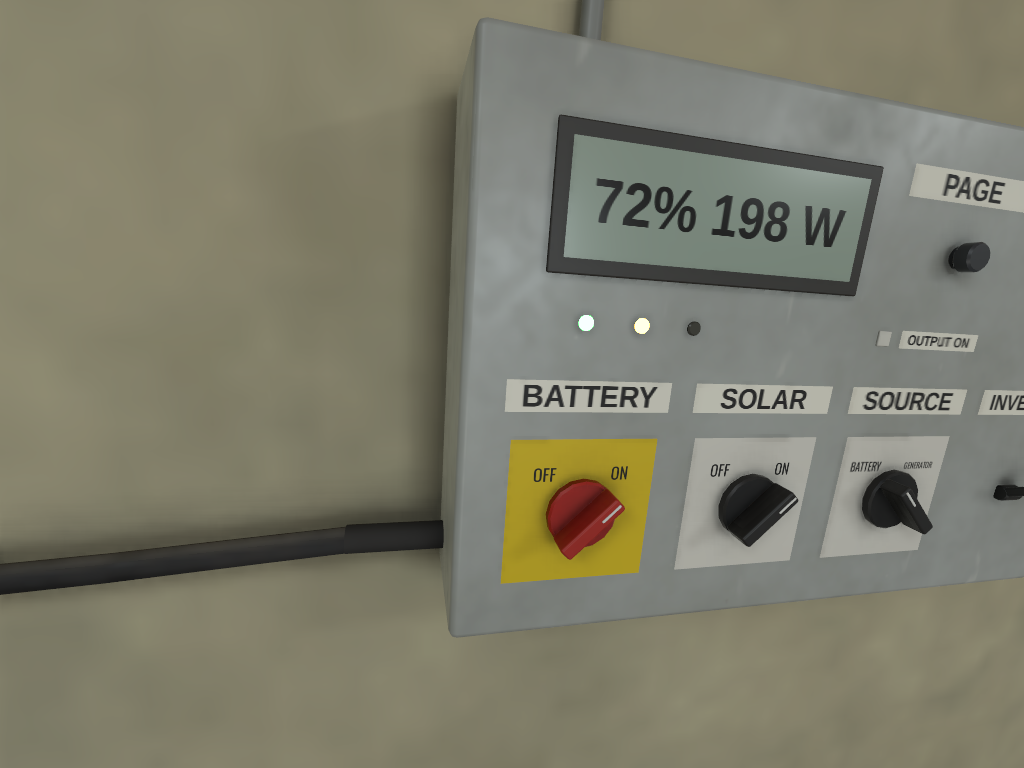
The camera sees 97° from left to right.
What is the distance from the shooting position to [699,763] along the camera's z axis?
57.8cm

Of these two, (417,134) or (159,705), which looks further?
(159,705)

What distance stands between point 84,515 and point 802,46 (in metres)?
0.720

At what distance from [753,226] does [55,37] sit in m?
0.473

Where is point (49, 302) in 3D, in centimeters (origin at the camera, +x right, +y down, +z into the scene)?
(-33.0, -5.8, 32.5)

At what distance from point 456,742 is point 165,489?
39.0 cm

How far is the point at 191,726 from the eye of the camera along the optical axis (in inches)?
16.48

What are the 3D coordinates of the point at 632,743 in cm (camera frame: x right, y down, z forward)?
(14.4, 43.0, 54.5)

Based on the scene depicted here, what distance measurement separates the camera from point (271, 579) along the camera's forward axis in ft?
1.327

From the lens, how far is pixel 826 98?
0.990ft

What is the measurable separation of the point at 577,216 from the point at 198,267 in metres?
0.281

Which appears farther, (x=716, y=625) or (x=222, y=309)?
(x=716, y=625)

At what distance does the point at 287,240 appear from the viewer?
349 mm

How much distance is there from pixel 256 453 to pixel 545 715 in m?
0.419

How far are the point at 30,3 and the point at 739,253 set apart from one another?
48.4 centimetres

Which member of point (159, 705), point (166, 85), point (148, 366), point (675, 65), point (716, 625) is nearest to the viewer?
point (675, 65)

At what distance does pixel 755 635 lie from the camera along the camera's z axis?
0.550 meters

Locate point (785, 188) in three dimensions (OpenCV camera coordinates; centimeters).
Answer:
(18.3, -13.1, 30.5)

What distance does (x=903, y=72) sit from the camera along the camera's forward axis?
0.430 m

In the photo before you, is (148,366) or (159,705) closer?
(148,366)

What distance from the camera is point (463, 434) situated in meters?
0.299

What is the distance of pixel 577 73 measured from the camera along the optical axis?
10.43 inches

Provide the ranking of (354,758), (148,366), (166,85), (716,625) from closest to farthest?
(166,85)
(148,366)
(354,758)
(716,625)
